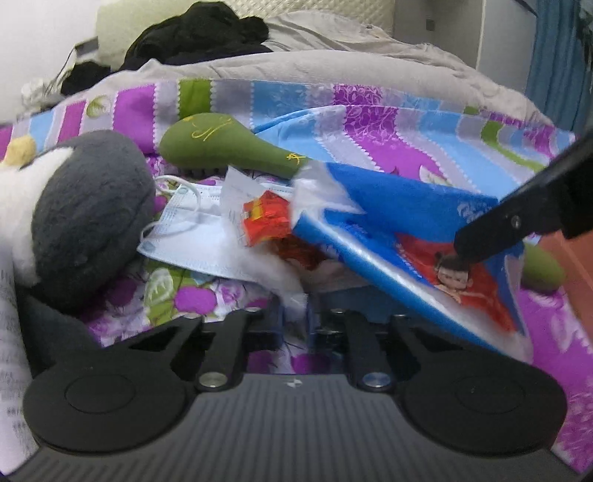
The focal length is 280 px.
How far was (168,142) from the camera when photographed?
26.8 cm

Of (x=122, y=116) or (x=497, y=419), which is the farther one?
(x=122, y=116)

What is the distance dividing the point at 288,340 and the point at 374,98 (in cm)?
34.9

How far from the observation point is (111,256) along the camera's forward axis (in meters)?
0.138

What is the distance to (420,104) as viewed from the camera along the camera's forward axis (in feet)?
1.209

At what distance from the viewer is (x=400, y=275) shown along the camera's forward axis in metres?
0.106

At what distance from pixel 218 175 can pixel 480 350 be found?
0.858 feet

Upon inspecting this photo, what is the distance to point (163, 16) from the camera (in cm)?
102.2

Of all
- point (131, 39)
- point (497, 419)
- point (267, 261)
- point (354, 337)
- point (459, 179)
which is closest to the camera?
point (497, 419)

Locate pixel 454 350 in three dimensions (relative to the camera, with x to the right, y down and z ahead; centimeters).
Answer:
(4.6, 3.4, 6.5)

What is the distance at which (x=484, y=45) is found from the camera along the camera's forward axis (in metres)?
1.117

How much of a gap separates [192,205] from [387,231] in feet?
0.509

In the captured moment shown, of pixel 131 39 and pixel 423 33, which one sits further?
pixel 423 33

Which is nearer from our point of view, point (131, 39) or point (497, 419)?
point (497, 419)

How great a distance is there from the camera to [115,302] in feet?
0.496

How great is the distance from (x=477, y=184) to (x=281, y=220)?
25.4cm

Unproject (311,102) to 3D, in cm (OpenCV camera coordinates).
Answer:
(2.0, -17.4, 34.5)

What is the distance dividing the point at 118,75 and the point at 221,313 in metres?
0.462

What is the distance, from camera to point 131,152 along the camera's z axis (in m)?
0.162

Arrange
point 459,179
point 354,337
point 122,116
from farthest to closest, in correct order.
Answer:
point 122,116 → point 459,179 → point 354,337

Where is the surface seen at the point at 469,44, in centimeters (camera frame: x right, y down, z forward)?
(111.1, -120.3, 119.9)

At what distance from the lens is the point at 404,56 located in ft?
2.026

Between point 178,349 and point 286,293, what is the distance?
0.220 ft
